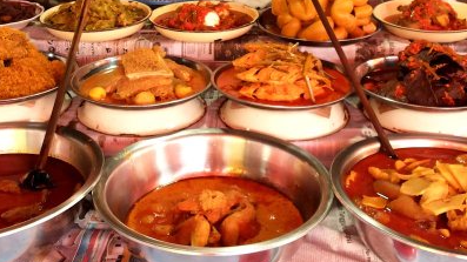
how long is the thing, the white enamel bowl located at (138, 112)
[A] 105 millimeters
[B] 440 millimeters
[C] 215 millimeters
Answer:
C
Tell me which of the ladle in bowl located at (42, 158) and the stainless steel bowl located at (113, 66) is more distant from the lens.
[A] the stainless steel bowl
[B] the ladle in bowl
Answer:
A
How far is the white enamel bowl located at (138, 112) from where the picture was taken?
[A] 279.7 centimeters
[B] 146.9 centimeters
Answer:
B
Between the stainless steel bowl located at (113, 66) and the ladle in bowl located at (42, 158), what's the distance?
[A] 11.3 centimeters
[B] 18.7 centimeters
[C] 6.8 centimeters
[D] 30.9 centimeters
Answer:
D
